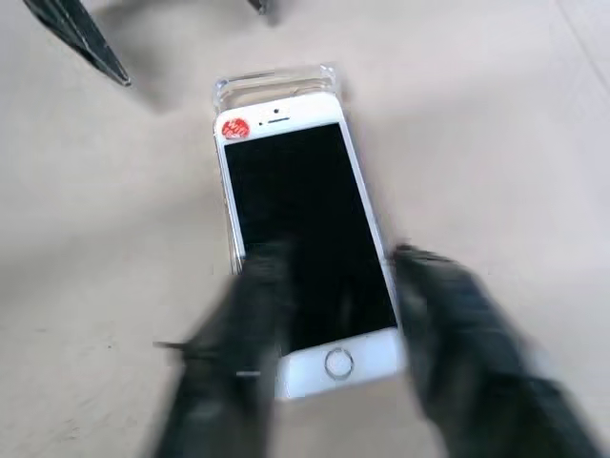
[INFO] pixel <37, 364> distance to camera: 135 millimetres.
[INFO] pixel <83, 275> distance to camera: 144 millimetres.
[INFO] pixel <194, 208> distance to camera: 153 millimetres.
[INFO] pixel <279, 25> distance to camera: 178 millimetres.
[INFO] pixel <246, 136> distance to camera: 152 millimetres.
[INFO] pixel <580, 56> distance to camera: 178 millimetres.
